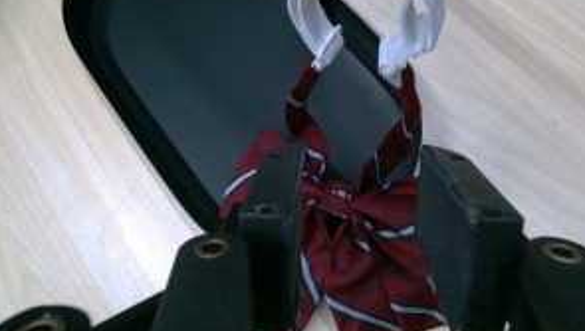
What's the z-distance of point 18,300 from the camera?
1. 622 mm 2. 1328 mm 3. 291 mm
3
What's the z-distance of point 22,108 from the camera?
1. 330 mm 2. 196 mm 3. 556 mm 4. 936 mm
1
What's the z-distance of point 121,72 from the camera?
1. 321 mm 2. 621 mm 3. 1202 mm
1
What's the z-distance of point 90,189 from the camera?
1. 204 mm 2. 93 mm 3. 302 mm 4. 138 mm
3
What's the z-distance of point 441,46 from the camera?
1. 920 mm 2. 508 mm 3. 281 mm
3
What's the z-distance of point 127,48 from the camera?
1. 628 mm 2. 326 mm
2
